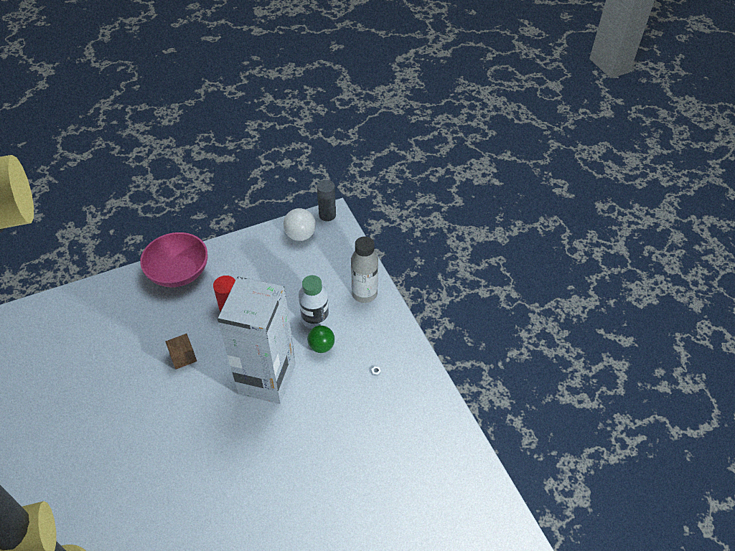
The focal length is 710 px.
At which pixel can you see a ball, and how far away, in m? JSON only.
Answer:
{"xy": [321, 338], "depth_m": 1.085}

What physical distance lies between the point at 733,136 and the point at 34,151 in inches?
103.72

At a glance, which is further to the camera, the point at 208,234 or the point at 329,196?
the point at 208,234

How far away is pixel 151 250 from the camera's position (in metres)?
1.21

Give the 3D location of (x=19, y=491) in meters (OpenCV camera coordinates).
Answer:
(-0.476, 0.294, 0.975)

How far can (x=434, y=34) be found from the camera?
314.6cm

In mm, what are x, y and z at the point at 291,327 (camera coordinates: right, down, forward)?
(-122, 83, 1146)

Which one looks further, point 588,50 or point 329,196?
point 588,50

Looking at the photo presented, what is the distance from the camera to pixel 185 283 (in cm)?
117.0

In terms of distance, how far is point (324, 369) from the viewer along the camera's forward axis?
1.10 m

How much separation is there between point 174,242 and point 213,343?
21.3cm

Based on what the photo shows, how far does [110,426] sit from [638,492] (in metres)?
1.38

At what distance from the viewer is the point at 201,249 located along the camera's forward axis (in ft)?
4.00

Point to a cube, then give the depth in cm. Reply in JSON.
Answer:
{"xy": [181, 351], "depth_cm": 107.7}

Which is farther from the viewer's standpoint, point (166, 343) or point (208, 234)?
point (208, 234)

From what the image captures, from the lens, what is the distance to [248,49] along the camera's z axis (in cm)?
306.8

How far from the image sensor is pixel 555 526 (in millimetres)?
1786

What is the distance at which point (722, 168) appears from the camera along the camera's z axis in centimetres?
260.9

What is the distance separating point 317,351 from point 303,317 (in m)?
0.07
